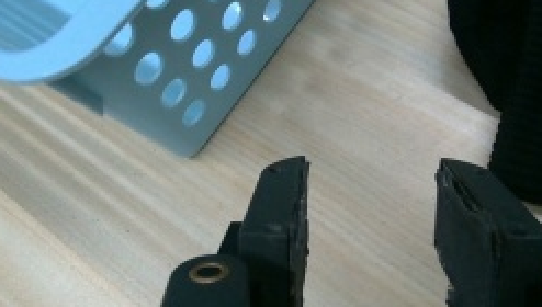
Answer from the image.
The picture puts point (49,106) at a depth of 211 mm.
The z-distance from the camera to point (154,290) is 173 mm.
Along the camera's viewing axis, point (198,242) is 174 mm out.
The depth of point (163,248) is 177 mm.
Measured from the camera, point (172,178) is 184 mm away.
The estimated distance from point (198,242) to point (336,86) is 76 mm.
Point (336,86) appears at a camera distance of 178 mm.
